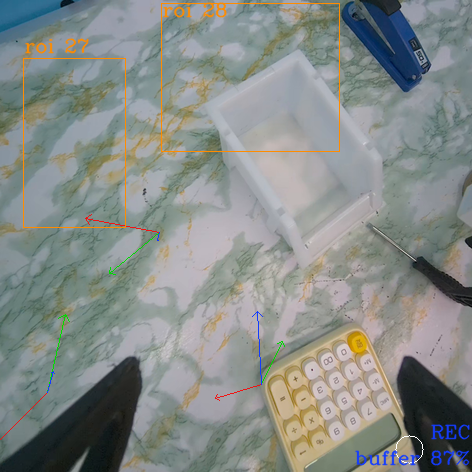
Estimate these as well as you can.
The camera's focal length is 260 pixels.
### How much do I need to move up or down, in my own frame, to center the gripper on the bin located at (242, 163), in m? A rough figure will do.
up by 0.02 m

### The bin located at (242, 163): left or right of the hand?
left

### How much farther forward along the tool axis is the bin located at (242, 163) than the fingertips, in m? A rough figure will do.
0.19 m

